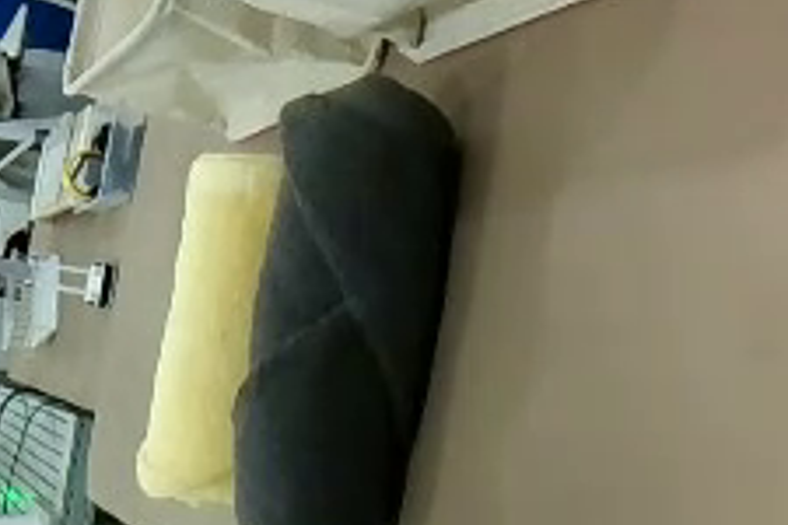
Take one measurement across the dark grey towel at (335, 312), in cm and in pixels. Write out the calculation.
Physical size ≈ 8.4 cm
Endpoints: (256, 300), (436, 328)
Size in the image = √((436 − 256)² + (328 − 300)²) = 182 px
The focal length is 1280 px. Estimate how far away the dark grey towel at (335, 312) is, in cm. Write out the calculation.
Distance = focal length × physical size ÷ size in the image = 1280 × 8.4 ÷ 182 = 59.1 cm
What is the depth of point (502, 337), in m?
0.538
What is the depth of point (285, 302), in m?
0.586
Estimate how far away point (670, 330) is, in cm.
43.1
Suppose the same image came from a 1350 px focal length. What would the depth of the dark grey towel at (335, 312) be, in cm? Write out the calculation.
Distance = focal length × physical size ÷ size in the image = 1350 × 8.4 ÷ 182 = 62.3 cm
